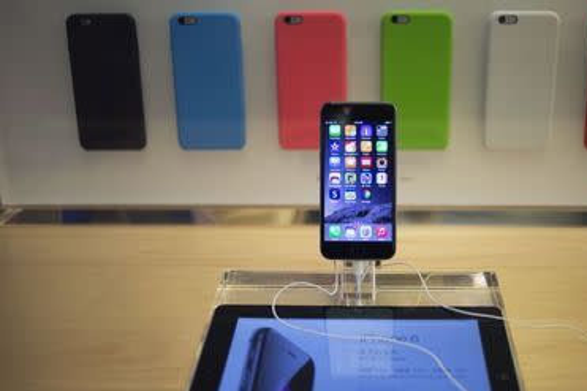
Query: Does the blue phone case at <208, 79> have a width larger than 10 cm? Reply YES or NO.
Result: NO.
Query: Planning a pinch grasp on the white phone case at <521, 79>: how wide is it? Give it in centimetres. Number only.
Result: 7
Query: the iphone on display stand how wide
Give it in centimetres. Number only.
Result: 7
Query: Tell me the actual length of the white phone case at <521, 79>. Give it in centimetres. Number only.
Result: 14
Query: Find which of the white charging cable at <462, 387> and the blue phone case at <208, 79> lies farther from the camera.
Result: blue phone case
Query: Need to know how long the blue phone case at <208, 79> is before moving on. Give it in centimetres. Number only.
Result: 13
